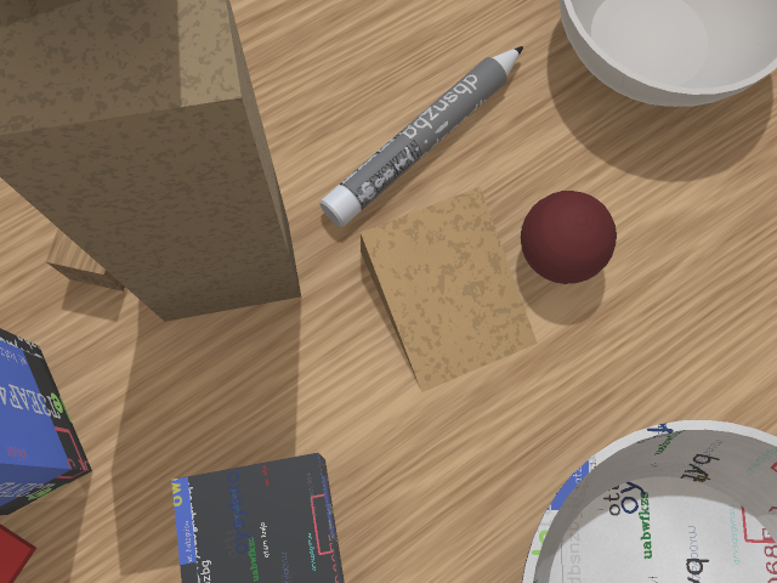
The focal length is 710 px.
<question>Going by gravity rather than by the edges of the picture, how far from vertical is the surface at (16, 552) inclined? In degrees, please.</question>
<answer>90</answer>
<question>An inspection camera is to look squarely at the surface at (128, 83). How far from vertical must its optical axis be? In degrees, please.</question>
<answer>0</answer>
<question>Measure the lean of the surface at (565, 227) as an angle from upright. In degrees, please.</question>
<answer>69</answer>
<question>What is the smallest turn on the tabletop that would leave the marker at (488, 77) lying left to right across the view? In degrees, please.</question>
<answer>44</answer>
